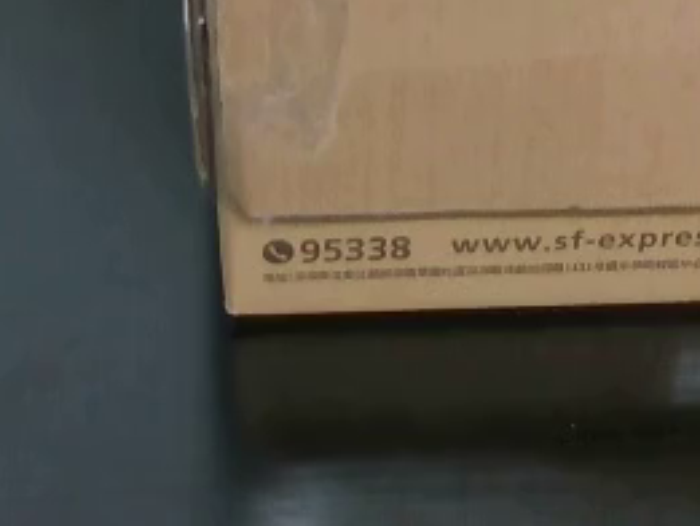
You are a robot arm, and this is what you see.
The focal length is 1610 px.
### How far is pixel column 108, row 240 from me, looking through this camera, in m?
The depth is 0.450 m.

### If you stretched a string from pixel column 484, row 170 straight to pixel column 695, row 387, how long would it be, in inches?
Around 3.0 in.

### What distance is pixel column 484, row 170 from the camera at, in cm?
Depth: 39.3 cm.

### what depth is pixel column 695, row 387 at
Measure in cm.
Approximately 40.9 cm.

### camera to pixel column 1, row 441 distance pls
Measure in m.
Looks like 0.393 m.

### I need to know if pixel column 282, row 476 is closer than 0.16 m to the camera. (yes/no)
no

